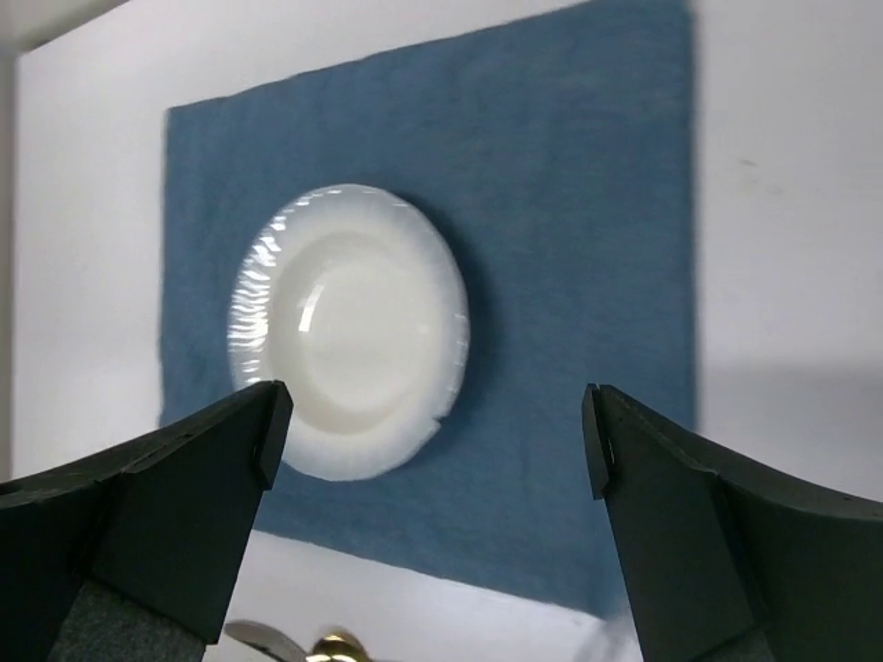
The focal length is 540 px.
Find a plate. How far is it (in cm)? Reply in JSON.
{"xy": [348, 306], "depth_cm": 41.1}
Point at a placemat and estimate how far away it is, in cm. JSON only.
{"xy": [534, 134], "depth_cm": 35.2}
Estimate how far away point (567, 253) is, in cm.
34.0
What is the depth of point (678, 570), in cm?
9.2
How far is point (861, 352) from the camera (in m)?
0.273
